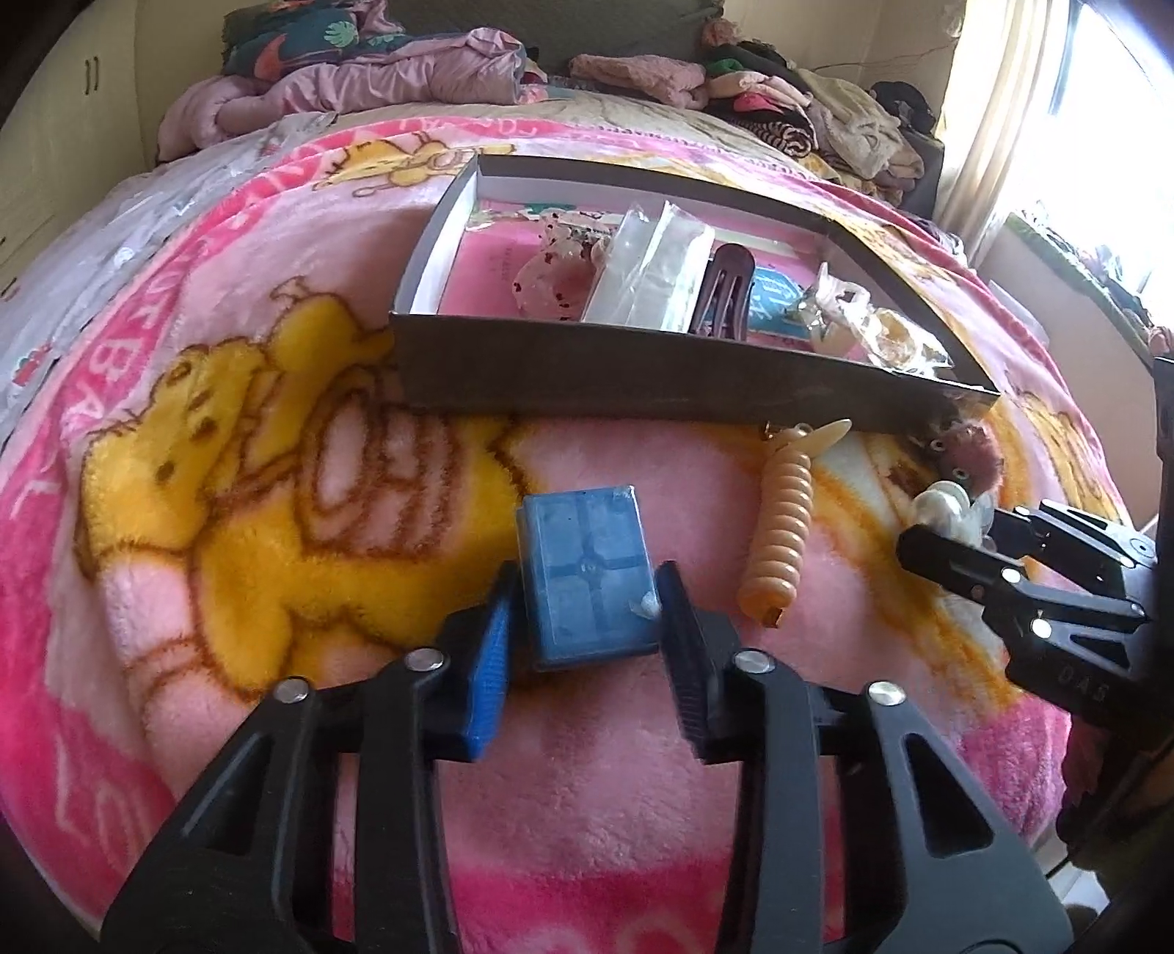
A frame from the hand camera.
Please estimate the real-world length of the blue block at (585,555), taking its longest visible dimension. [cm] Leave out the unit.
Answer: 4.2
Planning a pinch grasp: is the blue block at (585,555) narrower than the 5 cm finger gap? Reply YES or NO.
Answer: YES.
For the log: distance between the blue block at (585,555) and the pink blanket at (226,505) in cm? Leave out the unit.
Answer: 11.4
